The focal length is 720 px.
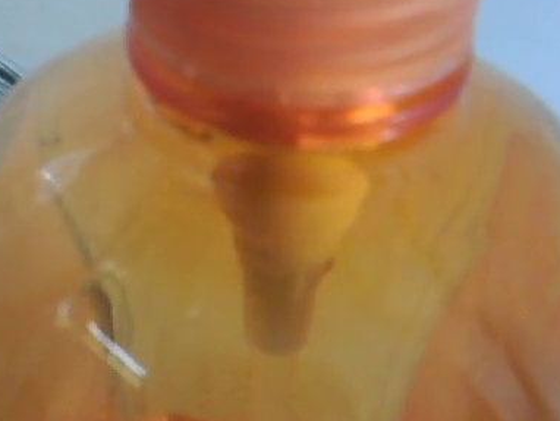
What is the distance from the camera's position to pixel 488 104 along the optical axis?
492 mm

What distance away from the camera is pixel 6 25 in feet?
1.290

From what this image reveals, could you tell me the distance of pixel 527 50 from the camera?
491 mm

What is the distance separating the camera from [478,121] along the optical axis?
48.1cm

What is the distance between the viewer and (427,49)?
489mm

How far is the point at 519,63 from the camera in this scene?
1.634 feet

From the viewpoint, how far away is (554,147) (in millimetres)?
493

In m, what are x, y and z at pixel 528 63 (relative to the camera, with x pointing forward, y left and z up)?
(0.495, -0.172, 0.101)

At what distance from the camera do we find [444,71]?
0.500 meters

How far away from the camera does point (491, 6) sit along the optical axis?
487mm
